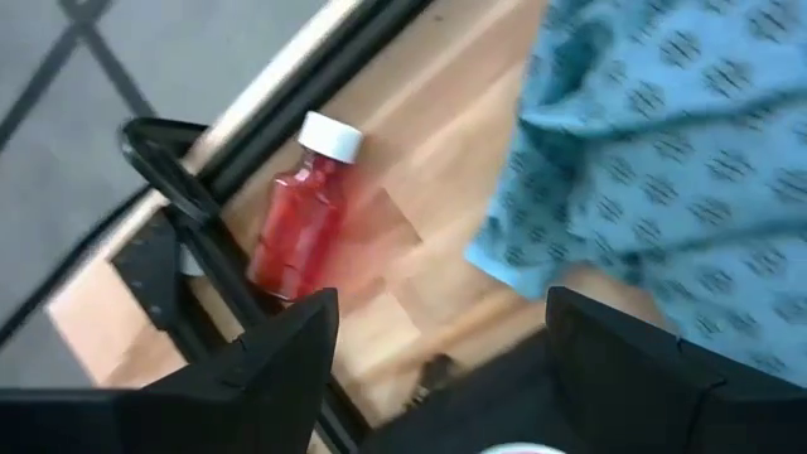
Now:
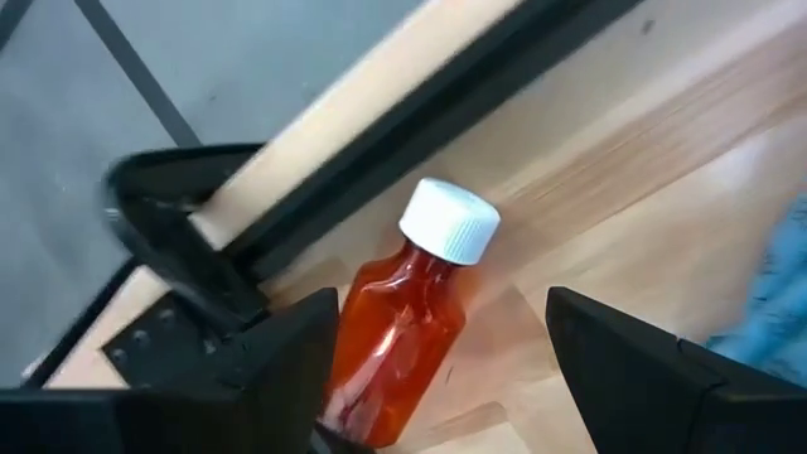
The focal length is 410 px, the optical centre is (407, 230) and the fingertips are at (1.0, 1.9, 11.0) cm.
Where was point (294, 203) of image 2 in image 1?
[237, 141]
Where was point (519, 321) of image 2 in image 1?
[388, 214]
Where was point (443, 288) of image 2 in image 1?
[326, 179]
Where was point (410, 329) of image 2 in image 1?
[310, 208]
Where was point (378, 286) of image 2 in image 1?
[286, 179]
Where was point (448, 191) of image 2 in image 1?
[330, 119]
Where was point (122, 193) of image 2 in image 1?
[131, 135]
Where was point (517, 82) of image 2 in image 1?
[365, 55]
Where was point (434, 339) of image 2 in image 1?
[326, 215]
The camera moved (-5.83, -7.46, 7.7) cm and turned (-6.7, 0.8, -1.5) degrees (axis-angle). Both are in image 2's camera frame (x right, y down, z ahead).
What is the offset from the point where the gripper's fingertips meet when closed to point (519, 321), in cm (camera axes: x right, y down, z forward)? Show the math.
Match in image 1: (388, 214)
Lens distortion: small
Without the rotation = (388, 214) rotated by (6.7, -0.8, 1.5) degrees = (383, 165)
Shift in y = 165 - 321 = -156 px
Pixels from centre = 165 - 230 = -65 px
Depth = (focal length × move down - pixels from centre × move ahead) / shift = (410 × (-7.46) - (-65) × 7.7) / (-156) = (-3058.6 - (-500.5)) / (-156) = -2558.1 / (-156) = 16.4 cm
Right of the camera = (x - centre x) × depth / focal length = (519 - 407) × 16.4 / 410 = 4.5 cm
Down from the camera = (y - centre y) × depth / focal length = (321 - 230) × 16.4 / 410 = 3.6 cm
Offset = (right, down, depth) - fingertips = (4.5, 3.6, 16.4) - (1.0, 1.9, 11.0) = (3.5, 1.7, 5.4) cm
Would closing now pinch that exact spot? no
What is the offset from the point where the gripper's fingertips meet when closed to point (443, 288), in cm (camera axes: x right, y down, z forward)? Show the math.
Match in image 1: (326, 179)
Lens distortion: small
Without the rotation = (326, 179) rotated by (6.7, -0.8, 1.5) degrees = (320, 127)
Shift in y = 127 - 288 = -161 px
Pixels from centre = 127 - 230 = -103 px
Depth = (focal length × move down - pixels from centre × move ahead) / shift = (410 × (-7.46) - (-103) × 7.7) / (-161) = (-3058.6 - (-793.1)) / (-161) = -2265.5 / (-161) = 14.1 cm
Right of the camera = (x - centre x) × depth / focal length = (443 - 407) × 14.1 / 410 = 1.2 cm
Down from the camera = (y - centre y) × depth / focal length = (288 - 230) × 14.1 / 410 = 2.0 cm
Offset = (right, down, depth) - fingertips = (1.2, 2.0, 14.1) - (1.0, 1.9, 11.0) = (0.2, 0.1, 3.1) cm
Would closing now pinch that exact spot? no
